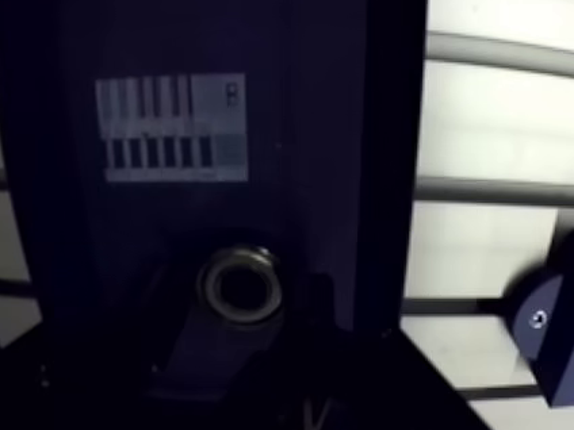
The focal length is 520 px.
Would you say the surface at (477, 138) lies more than 9 cm from where the camera is?
yes
how far is the surface at (506, 139) from the surface at (98, 111) in real life
(Unit: centimeters)
13.9 cm
Tell me the distance from the viewpoint to the surface at (192, 91). (Unit: centimeters)
15.8 cm
How far into the scene is the surface at (506, 139), counting from the camera? (Unit: centimeters)
16.7 cm
The surface at (219, 29) or the surface at (148, 253), which one's closer?
the surface at (219, 29)
